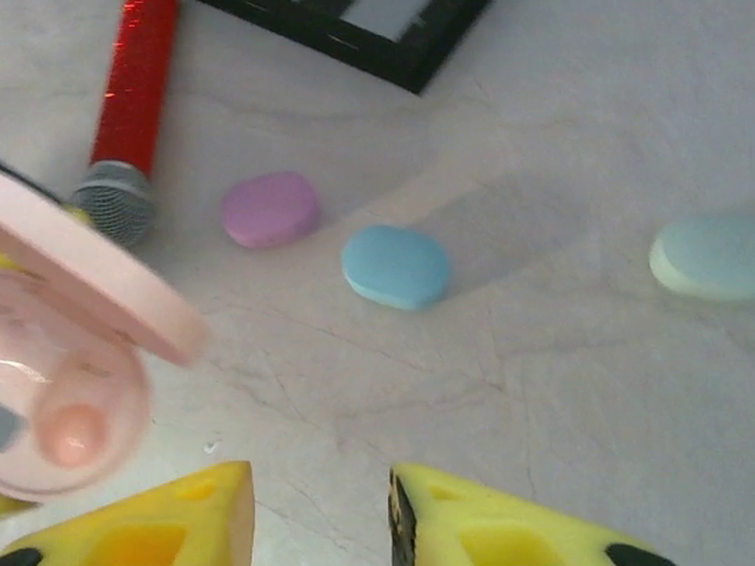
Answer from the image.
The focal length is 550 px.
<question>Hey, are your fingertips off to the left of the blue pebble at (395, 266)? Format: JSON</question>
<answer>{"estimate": true}</answer>
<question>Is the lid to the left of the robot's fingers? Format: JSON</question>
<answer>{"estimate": true}</answer>
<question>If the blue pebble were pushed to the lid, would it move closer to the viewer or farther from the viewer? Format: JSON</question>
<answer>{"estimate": "closer"}</answer>
